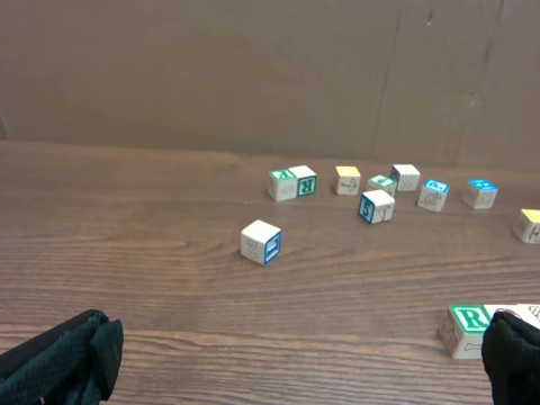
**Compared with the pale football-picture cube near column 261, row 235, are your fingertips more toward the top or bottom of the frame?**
bottom

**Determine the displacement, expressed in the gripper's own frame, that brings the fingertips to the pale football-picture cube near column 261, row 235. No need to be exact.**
left: 3 cm, then down: 12 cm, then forward: 24 cm

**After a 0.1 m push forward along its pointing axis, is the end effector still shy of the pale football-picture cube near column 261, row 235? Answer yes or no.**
yes

